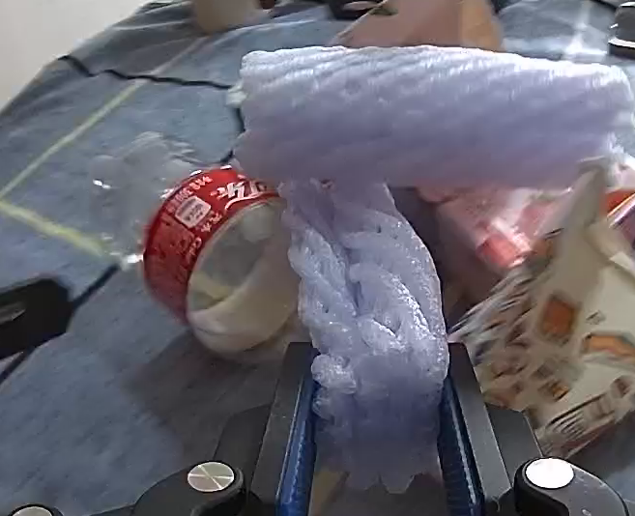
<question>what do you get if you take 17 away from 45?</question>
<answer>it's 28</answer>
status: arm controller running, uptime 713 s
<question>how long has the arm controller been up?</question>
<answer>it's been up for 713 s.</answer>
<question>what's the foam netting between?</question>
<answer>the lower piece of foam netting is between the two gripper jaws.</answer>
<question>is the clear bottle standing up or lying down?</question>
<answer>lying on its side</answer>
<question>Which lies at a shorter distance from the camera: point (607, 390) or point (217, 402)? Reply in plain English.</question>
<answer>I'd say point (607, 390).</answer>
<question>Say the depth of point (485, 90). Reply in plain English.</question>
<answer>0.135 m, roughly.</answer>
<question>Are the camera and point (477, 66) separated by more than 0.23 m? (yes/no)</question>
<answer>no</answer>
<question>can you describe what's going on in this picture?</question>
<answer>a gripper is holding a piece of white foam netting, with another roll of it across the top. behind it, a clear plastic bottle with a red label and some printed packaging sit on a grayish-blue cloth.</answer>
